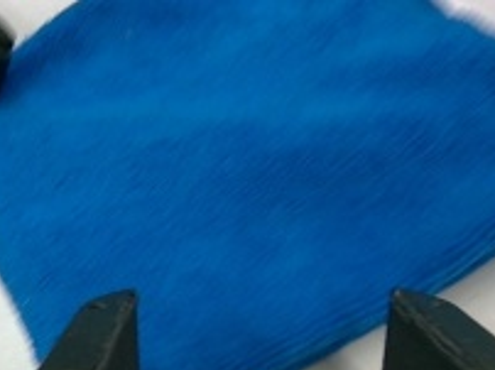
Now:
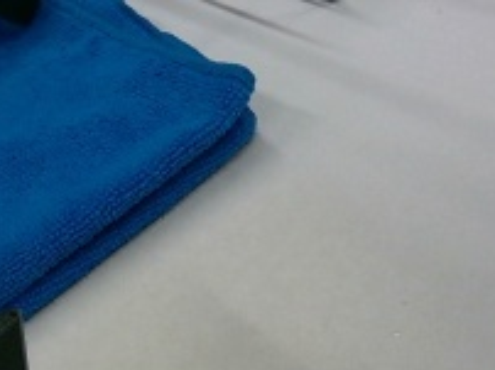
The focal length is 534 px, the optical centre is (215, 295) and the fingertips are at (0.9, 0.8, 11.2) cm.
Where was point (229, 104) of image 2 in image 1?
out of view
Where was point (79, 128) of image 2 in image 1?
[347, 126]
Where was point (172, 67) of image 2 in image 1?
out of view
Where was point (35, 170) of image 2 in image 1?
[279, 175]
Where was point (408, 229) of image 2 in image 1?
out of view
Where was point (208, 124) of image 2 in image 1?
out of view
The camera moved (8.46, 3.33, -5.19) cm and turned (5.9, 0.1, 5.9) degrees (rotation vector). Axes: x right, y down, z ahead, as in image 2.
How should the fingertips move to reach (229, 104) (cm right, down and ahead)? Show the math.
Same point in image 1: out of view, so can't triangulate
Depth by eye ~ 18.0 cm
Right of the camera = (x - centre x) * depth / focal length = (229 - 215) * 18.0 / 534 = 0.5 cm
Down from the camera = (y - centre y) * depth / focal length = (104 - 295) * 18.0 / 534 = -6.4 cm
Offset = (right, down, depth) - fingertips = (0.5, -6.4, 18.0) - (0.9, 0.8, 11.2) = (-0.4, -7.2, 6.8) cm
Is that point where the fingertips would close? no
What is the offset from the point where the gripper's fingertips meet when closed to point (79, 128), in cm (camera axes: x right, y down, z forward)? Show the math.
Same point in image 1: (347, 126)
Lens distortion: small
Without the rotation = (347, 126) rotated by (-5.9, -0.1, -5.9) degrees = (328, 173)
Disparity in x = 328 - 79 = 249 px
Pixels from centre = 328 - 215 = 113 px
Depth = (focal length * move right - pixels from centre * move ahead) / disparity = (534 * 8.46 - 113 * (-5.19)) / 249 = (4517.64 - (-586.47)) / 249 = 5104.11 / 249 = 20.5 cm
Right of the camera = (x - centre x) * depth / focal length = (79 - 215) * 20.5 / 534 = -5.2 cm
Down from the camera = (y - centre y) * depth / focal length = (128 - 295) * 20.5 / 534 = -6.4 cm
Offset = (right, down, depth) - fingertips = (-5.2, -6.4, 20.5) - (0.9, 0.8, 11.2) = (-6.1, -7.2, 9.3) cm
Is that point where the fingertips would close? no
